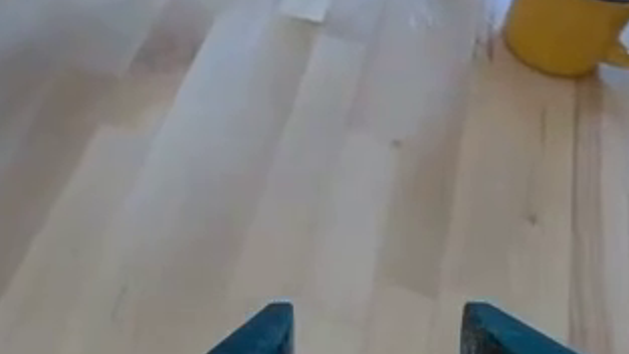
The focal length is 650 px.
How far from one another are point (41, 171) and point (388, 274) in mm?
269

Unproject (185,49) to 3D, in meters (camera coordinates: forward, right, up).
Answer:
(0.576, -0.112, 0.111)

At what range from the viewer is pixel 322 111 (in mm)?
549

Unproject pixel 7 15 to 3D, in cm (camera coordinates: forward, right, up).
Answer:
(57.9, -27.1, 14.2)

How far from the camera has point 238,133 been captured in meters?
0.527

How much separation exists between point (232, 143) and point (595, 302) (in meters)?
0.300

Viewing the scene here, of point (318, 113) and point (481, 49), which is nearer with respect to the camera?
point (318, 113)

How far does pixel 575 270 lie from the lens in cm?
48.3

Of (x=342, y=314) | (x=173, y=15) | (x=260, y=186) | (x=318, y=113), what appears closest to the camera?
(x=342, y=314)

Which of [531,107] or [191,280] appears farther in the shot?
[531,107]

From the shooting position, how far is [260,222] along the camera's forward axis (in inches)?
18.90

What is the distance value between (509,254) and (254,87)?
0.816 ft

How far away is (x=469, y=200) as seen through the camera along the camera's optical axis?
0.511 metres

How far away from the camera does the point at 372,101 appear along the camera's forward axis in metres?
0.561

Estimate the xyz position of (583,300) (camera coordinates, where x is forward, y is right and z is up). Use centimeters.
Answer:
(46.9, 19.7, -9.0)

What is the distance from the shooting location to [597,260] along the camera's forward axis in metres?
0.490

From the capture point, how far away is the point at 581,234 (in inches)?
19.83

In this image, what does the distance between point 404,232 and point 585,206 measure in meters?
0.154

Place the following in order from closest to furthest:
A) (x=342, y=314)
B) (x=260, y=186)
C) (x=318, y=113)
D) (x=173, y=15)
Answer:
(x=342, y=314)
(x=260, y=186)
(x=318, y=113)
(x=173, y=15)

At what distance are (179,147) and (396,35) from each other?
0.235 m

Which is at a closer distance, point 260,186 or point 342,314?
point 342,314

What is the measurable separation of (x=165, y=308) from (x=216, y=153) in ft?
0.441

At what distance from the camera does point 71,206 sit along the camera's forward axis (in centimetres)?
47.2
